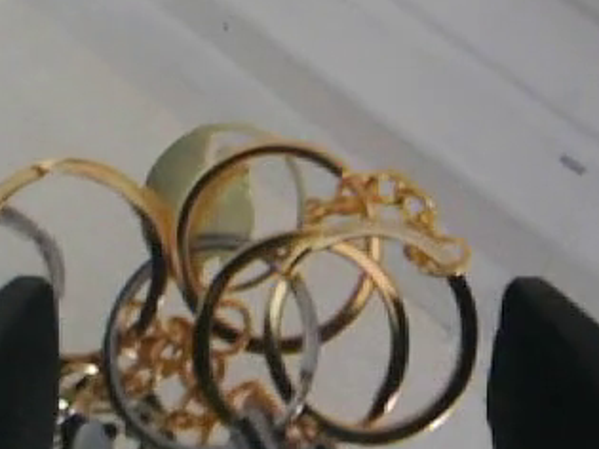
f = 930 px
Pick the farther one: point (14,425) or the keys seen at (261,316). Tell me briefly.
The keys seen at (261,316).
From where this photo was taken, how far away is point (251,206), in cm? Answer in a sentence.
The camera is 17.3 cm from point (251,206).
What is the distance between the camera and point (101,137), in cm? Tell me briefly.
Approximately 22.4 cm.
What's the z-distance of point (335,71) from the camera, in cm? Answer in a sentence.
Its depth is about 21.9 cm.
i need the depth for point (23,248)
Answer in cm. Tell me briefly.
22.5 cm, roughly.
